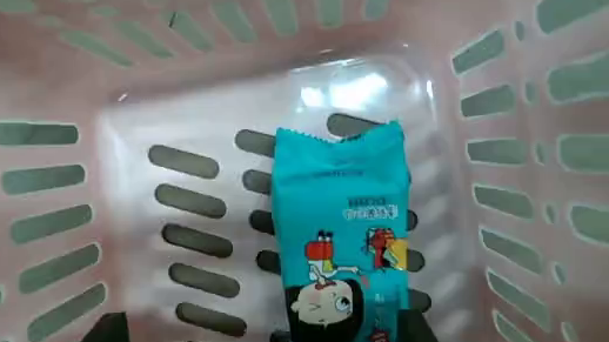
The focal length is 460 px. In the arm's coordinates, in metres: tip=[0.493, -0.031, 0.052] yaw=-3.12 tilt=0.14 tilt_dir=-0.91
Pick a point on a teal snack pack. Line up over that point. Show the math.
Teal snack pack: pixel (342, 269)
Going straight down, the gripper lands at: (282, 276)
Offset right in the picture ≈ 0.026 m
Offset up in the picture ≈ 0.012 m
Picture right, in the arm's axes = (cos(yaw), sin(yaw)) = (cos(-3.12), sin(-3.12)) = (-1.000, -0.022)
Picture up, in the arm's axes = (-sin(yaw), cos(yaw)) = (0.022, -1.000)
Move = offset right * picture right + offset up * picture up = 0.026 * (-1.000, -0.022) + 0.012 * (0.022, -1.000) = (-0.026, -0.013) m
Goal = tip + move = (0.493, -0.031) + (-0.026, -0.013) = (0.467, -0.044) m
Length of the move = sqrt((-0.026)^2 + (-0.013)^2) = 0.029 m
Already lined up (within 0.02 m)? 0.029 >= 0.02, so no
